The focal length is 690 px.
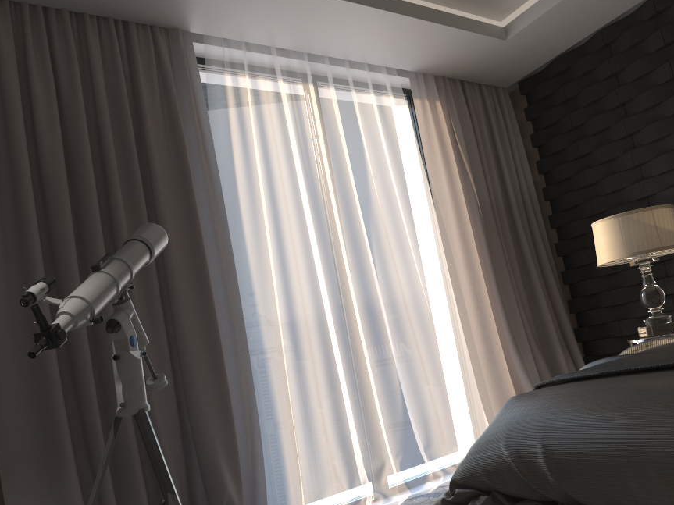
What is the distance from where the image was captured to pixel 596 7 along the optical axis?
151 inches

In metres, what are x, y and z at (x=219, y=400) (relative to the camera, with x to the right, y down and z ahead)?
(-0.49, 0.63, 2.99)

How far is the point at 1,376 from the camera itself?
2.66 meters

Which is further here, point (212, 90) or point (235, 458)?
point (212, 90)

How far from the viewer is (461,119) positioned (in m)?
4.55

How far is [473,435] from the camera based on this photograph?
4.04 m

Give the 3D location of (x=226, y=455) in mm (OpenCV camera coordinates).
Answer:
(-453, 836, 2915)

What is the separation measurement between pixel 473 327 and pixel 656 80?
5.99 feet

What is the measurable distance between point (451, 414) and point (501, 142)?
199cm

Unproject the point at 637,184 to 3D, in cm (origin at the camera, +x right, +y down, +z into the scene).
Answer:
(181, -41, 398)

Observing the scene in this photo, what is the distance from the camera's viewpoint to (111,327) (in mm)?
2259

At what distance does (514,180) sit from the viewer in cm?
471

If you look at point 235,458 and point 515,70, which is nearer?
point 235,458

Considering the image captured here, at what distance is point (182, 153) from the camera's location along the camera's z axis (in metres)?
3.24

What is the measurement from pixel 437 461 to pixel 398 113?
211 cm

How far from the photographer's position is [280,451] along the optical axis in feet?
10.7

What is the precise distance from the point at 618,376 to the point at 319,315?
1885 millimetres

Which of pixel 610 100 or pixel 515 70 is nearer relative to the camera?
pixel 610 100

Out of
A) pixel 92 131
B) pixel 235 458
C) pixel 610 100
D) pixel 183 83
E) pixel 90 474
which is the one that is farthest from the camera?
pixel 610 100

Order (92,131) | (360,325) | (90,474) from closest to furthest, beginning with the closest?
(90,474) < (92,131) < (360,325)

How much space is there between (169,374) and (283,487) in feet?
2.60

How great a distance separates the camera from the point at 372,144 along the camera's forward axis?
409 centimetres

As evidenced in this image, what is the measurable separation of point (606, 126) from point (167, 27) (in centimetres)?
263
